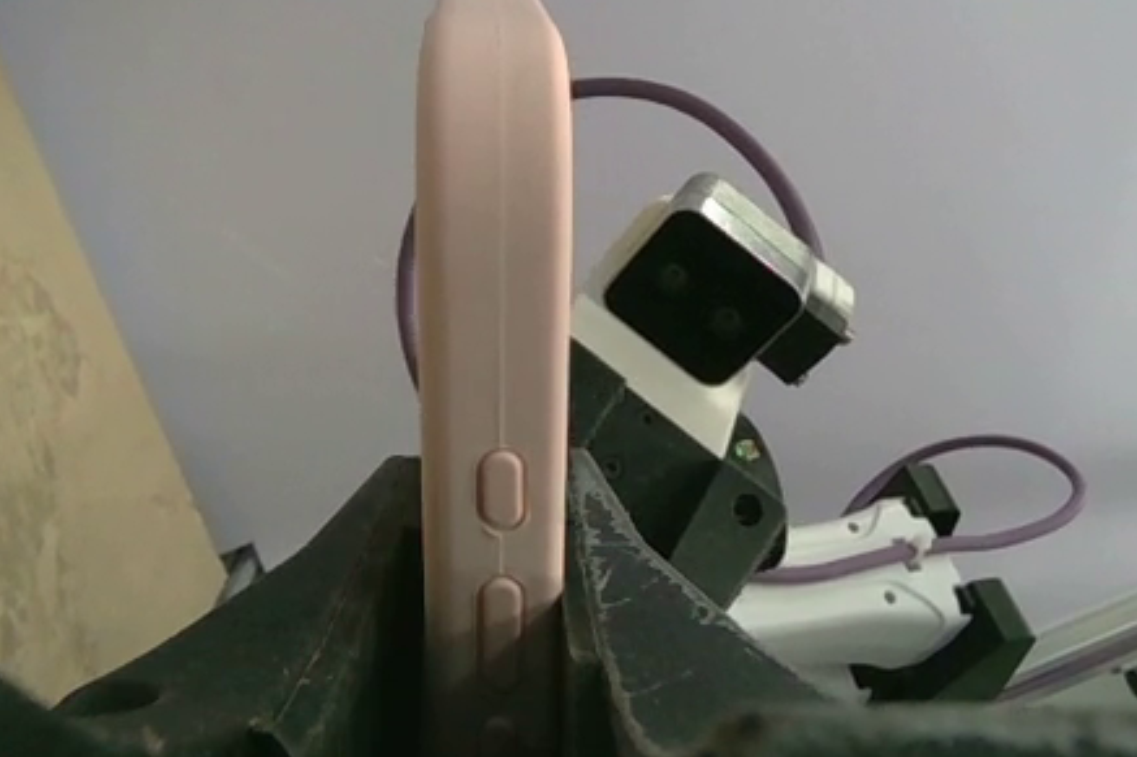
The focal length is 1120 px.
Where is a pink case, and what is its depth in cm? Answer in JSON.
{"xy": [490, 58], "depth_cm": 9.3}
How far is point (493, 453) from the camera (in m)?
0.095
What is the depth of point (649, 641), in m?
0.083
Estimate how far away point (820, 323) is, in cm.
28.9
